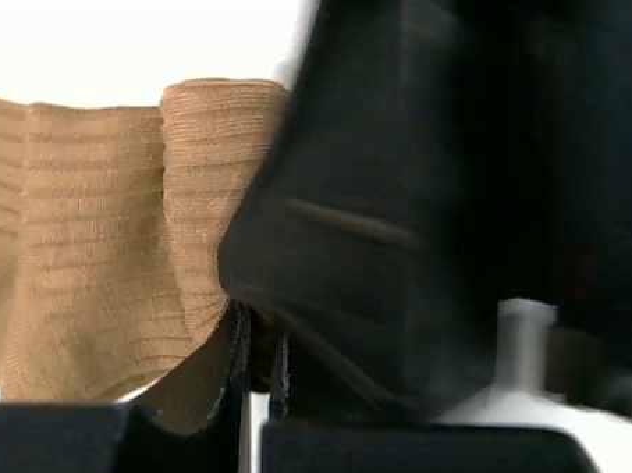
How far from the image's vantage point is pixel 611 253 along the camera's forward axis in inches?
2.51

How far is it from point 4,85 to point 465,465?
0.17 m

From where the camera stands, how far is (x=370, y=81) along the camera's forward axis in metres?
0.08

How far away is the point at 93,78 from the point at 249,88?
5.5 cm

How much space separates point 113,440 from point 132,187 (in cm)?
12.4

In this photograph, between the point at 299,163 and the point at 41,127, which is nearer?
the point at 299,163

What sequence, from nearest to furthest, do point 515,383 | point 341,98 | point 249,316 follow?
point 341,98 → point 249,316 → point 515,383

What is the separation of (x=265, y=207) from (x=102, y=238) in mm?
62

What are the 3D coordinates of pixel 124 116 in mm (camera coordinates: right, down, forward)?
(-53, -34, 150)

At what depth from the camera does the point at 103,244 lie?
14.7cm

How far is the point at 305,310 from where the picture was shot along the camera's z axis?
0.326 ft

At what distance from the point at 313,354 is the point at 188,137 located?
2.70 inches

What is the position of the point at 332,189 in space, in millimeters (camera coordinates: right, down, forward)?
(3, -8, 90)

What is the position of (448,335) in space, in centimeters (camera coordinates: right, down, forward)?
(1.7, 1.3, 7.0)

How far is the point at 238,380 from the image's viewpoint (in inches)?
3.49

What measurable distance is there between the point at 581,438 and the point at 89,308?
0.16 meters

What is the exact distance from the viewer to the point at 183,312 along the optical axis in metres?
0.15

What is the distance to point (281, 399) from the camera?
0.08m

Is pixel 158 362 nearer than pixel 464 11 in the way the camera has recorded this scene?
No

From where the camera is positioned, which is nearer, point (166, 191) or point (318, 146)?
point (318, 146)

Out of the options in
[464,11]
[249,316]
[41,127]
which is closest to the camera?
[464,11]

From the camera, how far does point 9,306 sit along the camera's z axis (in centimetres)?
15.4

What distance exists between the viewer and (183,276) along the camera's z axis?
141 mm
